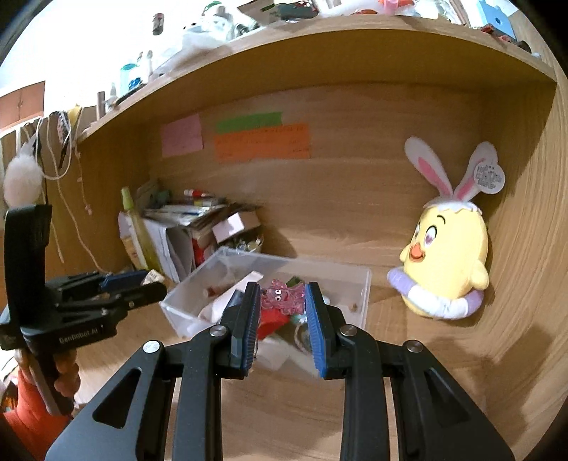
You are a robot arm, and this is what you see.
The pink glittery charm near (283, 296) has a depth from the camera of 5.0 inches.
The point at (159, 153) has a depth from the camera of 19.4 inches.
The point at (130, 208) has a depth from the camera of 14.4 inches.
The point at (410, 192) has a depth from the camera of 12.9 inches.
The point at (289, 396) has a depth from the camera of 8.1 inches.
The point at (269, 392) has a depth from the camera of 8.4 inches.
